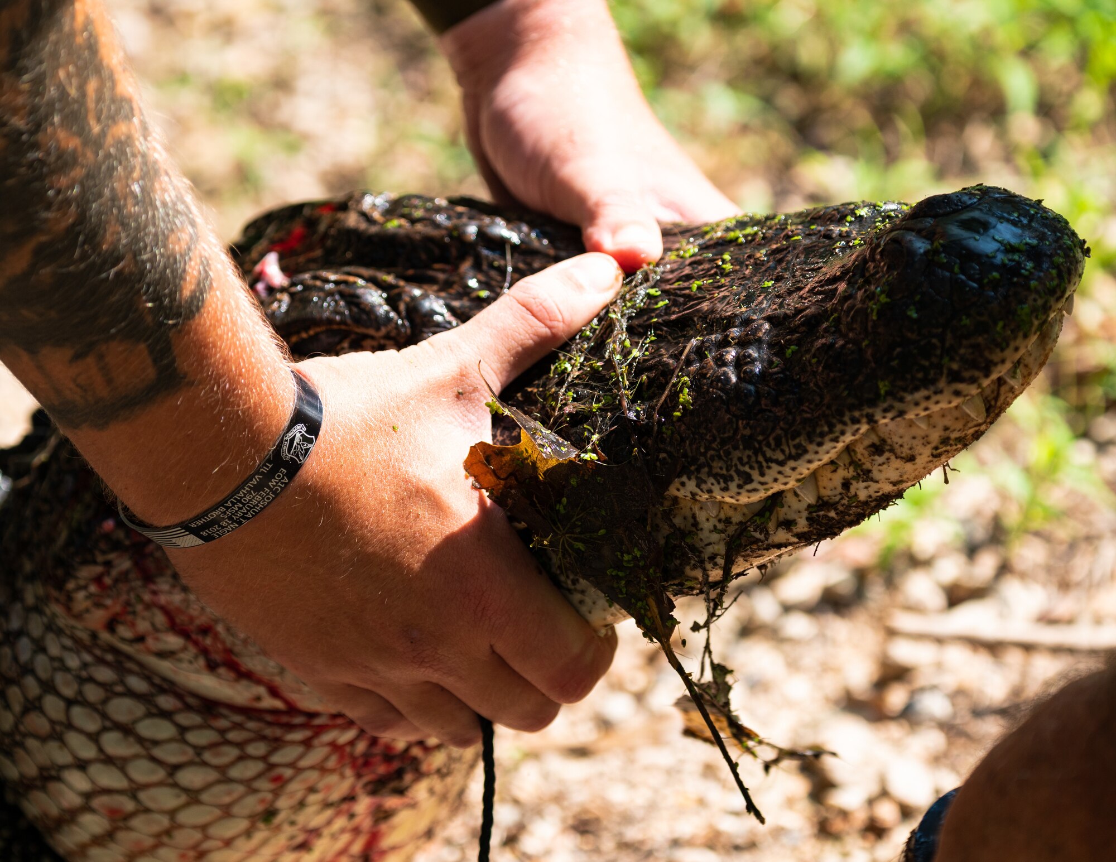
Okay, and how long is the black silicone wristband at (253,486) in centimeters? 6.2cm
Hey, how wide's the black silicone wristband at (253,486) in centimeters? 1.0cm
